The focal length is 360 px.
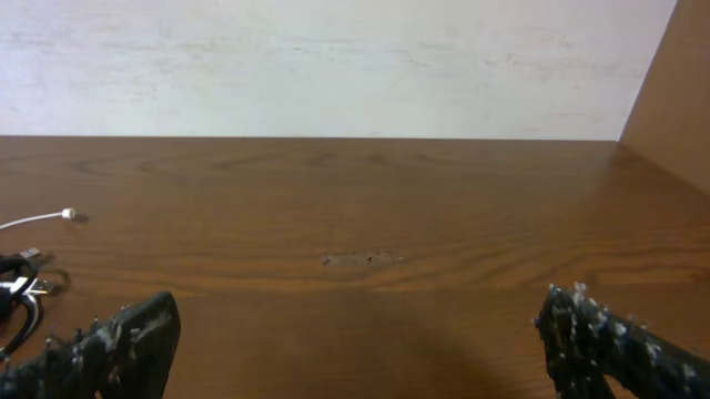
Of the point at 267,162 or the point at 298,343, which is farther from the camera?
the point at 267,162

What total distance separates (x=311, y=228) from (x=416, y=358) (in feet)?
0.597

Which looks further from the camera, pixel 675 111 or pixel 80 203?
pixel 675 111

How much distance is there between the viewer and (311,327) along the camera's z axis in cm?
29.1

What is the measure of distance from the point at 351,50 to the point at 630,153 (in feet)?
1.660

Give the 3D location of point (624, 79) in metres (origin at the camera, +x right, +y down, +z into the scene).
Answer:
(0.455, -0.198, 0.595)

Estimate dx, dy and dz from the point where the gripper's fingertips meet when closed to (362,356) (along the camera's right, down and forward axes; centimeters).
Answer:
(0.8, 8.5, 17.6)

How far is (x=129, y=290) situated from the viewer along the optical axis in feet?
1.030

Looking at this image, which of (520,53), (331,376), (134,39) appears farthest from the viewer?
(520,53)

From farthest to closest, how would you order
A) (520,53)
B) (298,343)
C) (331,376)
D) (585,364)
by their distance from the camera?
(520,53)
(298,343)
(331,376)
(585,364)

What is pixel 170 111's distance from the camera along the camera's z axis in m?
0.578

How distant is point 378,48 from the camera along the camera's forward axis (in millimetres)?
548

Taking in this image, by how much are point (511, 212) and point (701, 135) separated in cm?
31.7

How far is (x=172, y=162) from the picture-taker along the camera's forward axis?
1.705 ft

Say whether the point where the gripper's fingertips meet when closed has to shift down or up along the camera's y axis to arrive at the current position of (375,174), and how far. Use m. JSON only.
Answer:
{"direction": "up", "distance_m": 0.068}

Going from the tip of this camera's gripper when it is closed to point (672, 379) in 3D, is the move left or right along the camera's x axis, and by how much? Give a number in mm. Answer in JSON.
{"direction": "right", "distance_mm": 51}

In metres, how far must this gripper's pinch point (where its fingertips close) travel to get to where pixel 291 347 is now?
0.202

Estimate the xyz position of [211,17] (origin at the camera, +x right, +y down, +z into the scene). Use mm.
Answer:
(-200, -258, 510)

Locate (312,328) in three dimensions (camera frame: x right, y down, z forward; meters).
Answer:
(-0.032, 0.106, 0.290)

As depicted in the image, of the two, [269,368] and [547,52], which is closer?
[269,368]

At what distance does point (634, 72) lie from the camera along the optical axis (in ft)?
1.935

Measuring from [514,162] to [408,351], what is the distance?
39.8cm

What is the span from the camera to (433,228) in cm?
40.8

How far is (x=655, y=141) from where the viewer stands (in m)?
0.572

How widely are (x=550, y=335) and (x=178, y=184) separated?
47.3 centimetres

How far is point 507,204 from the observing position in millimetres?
458

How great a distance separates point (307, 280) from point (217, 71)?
1.260ft
